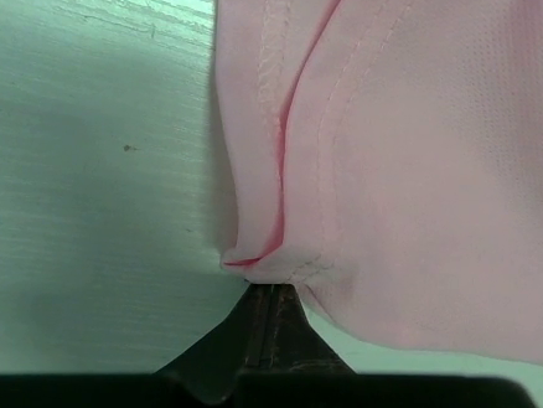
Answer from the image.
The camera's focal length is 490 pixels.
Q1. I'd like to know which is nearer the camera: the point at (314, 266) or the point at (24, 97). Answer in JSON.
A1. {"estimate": "point at (24, 97)"}

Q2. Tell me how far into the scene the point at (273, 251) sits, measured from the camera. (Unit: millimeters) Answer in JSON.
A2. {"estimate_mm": 139}

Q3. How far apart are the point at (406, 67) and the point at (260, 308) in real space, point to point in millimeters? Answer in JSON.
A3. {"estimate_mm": 78}

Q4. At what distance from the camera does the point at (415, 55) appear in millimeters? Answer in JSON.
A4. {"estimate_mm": 137}

